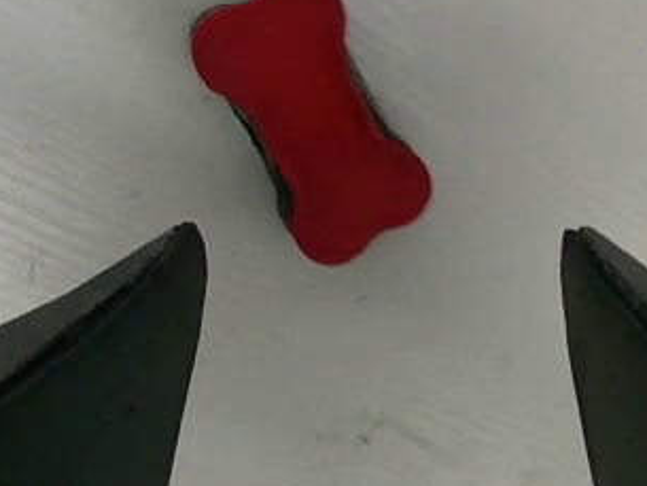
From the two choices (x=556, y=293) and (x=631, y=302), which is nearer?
(x=631, y=302)

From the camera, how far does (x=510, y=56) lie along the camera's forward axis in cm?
23.2

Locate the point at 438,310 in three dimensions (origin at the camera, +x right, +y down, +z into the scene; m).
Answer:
(0.035, 0.020, 0.252)

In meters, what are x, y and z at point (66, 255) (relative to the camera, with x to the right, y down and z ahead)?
(-0.067, 0.003, 0.231)

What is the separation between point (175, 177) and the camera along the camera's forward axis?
0.751 ft

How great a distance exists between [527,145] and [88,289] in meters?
0.158

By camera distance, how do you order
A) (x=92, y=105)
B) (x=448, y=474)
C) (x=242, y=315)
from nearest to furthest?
(x=92, y=105), (x=242, y=315), (x=448, y=474)

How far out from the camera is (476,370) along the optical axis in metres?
0.260

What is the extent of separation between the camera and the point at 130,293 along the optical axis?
116 mm

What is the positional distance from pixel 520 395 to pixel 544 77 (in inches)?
3.97

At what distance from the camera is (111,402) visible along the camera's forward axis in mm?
110

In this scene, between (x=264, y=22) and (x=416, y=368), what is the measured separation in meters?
0.115

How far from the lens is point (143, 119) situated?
0.732 ft

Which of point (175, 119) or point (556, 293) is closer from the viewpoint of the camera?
point (175, 119)

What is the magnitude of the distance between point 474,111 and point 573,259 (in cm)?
10.7

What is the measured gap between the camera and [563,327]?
0.856 feet

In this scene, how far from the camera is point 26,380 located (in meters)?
0.088

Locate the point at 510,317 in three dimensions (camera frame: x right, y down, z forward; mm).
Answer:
(58, 23, 257)

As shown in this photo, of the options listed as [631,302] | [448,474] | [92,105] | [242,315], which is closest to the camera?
[631,302]

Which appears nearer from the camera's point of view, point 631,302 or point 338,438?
point 631,302

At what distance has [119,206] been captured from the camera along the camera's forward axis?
22.9cm

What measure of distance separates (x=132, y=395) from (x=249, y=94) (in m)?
0.105

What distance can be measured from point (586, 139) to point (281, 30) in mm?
100
